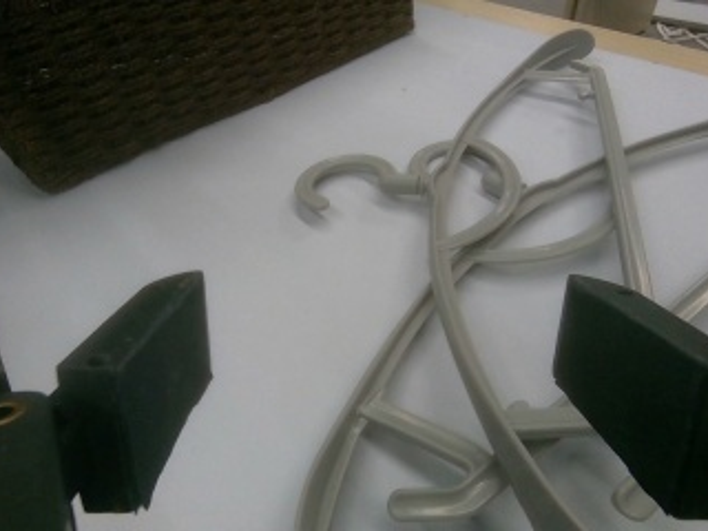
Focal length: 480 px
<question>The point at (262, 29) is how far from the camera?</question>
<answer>38.0 centimetres</answer>
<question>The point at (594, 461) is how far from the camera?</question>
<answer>18.1 centimetres</answer>
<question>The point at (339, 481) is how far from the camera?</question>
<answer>17.3 centimetres</answer>
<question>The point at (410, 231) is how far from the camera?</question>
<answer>28.2 centimetres</answer>
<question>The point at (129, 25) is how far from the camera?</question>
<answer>31.8 centimetres</answer>
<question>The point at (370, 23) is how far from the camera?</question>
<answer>44.8 centimetres</answer>
